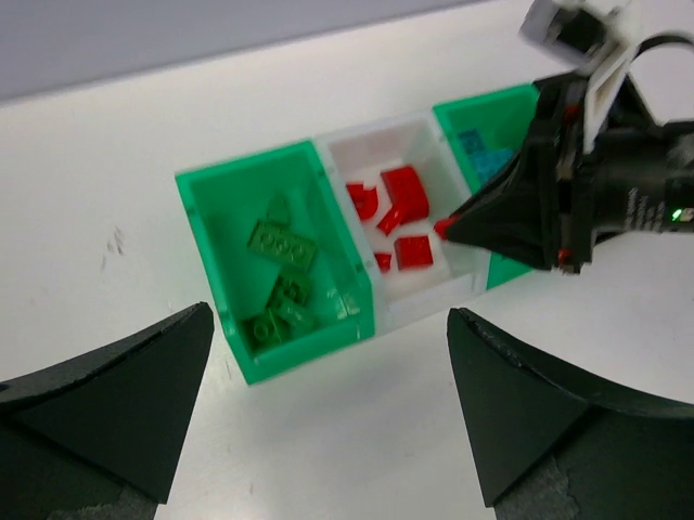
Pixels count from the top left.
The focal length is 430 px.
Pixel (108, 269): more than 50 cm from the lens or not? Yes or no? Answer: No
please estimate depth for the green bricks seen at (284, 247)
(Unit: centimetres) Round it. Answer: About 41 cm
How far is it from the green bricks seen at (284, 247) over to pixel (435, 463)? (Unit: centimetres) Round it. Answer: About 25 cm
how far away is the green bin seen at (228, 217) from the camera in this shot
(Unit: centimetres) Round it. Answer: About 42 cm
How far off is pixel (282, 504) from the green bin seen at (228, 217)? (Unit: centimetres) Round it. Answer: About 27 cm
